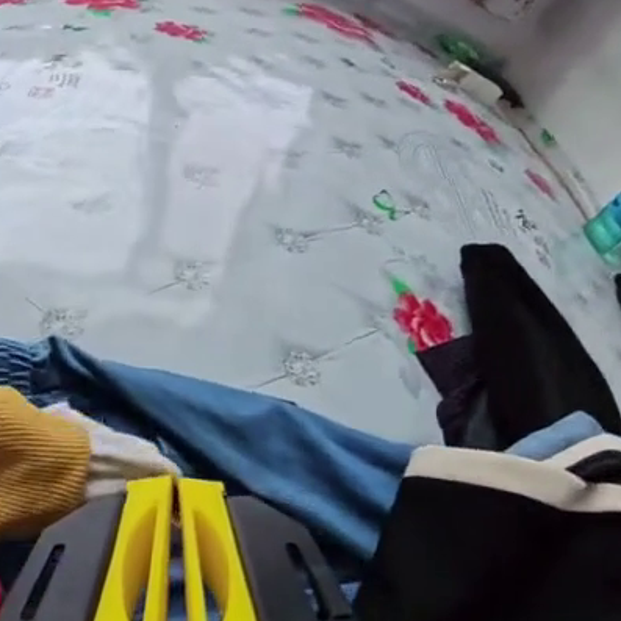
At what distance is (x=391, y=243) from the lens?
46.8 cm

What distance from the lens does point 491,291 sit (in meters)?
0.42

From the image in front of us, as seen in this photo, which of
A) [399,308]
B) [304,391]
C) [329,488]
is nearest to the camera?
[329,488]

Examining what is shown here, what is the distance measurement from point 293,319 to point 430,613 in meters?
0.23

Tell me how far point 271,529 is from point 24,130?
1.420 ft

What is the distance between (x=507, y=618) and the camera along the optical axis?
147mm

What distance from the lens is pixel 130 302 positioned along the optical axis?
295mm

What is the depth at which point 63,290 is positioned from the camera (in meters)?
0.28

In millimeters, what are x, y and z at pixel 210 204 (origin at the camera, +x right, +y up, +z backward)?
(-80, 94, -385)

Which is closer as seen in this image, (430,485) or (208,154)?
(430,485)

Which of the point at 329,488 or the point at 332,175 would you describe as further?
the point at 332,175

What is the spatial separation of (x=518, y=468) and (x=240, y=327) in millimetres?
207

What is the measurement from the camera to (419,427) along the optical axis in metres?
0.35

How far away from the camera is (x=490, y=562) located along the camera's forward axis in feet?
0.54

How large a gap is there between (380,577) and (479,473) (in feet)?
0.22

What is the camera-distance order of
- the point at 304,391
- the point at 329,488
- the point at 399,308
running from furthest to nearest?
the point at 399,308 → the point at 304,391 → the point at 329,488

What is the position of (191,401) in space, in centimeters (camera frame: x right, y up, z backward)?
(-6.5, -4.9, -23.5)

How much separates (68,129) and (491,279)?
16.13 inches

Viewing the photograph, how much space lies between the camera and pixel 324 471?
9.32 inches

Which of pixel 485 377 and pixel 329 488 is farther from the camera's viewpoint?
pixel 485 377

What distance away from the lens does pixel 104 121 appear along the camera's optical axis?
0.40 meters

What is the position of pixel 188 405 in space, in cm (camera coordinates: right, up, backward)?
(-6.7, -5.1, -23.3)

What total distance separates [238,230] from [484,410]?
244mm
